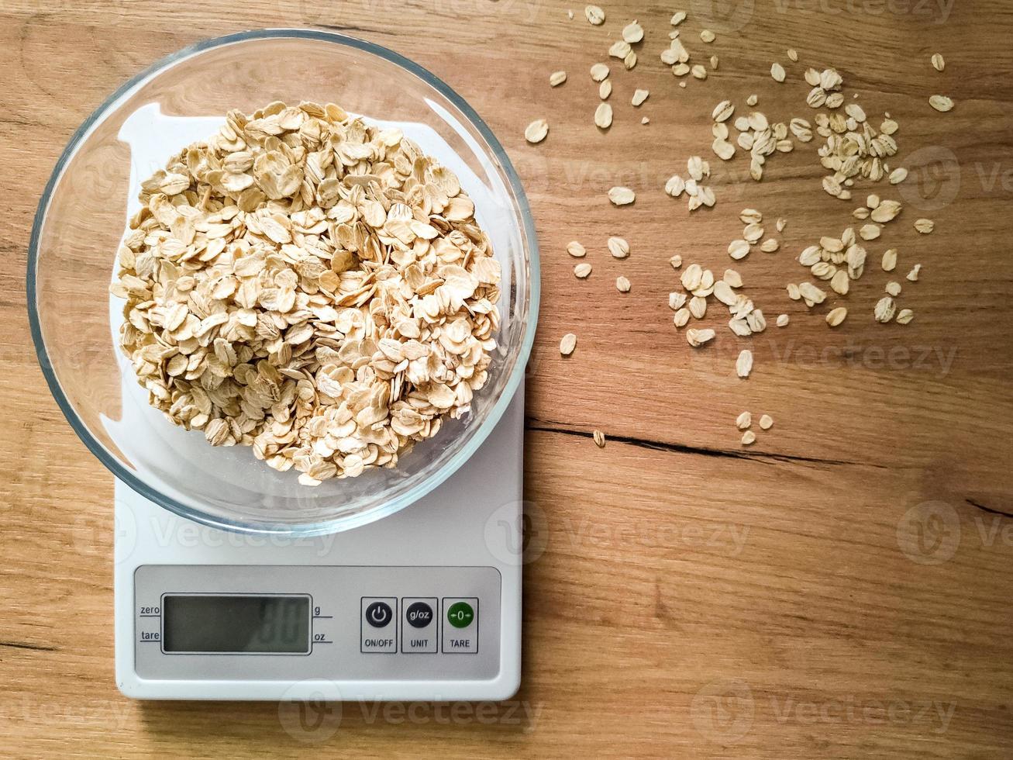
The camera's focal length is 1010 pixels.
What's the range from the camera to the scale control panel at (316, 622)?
40.8 centimetres
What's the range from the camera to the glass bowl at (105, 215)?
39.4 centimetres
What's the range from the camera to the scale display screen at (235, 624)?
40.8 centimetres
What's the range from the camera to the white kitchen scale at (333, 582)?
40.7 centimetres
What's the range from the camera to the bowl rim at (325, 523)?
38.1 centimetres
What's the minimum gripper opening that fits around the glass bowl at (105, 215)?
19.5 centimetres
